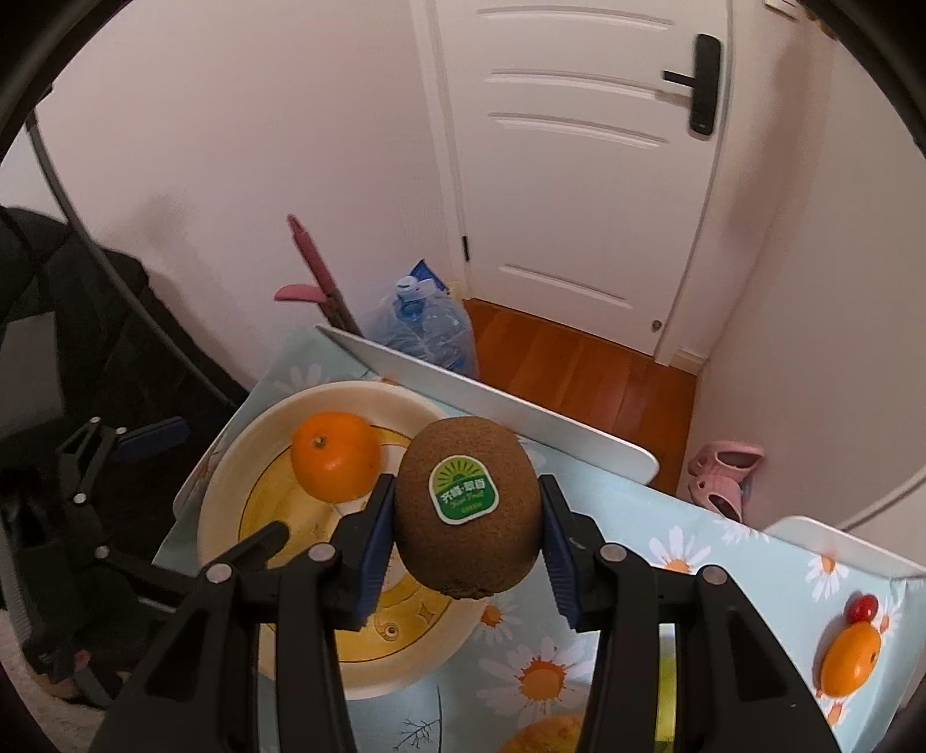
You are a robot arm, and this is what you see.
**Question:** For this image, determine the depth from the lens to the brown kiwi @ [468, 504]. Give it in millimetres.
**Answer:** The brown kiwi @ [468, 504] sits about 93 millimetres away.

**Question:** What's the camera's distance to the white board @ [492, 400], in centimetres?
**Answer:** About 22.0 centimetres from the camera.

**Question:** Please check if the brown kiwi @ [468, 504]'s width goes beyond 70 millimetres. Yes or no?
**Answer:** no

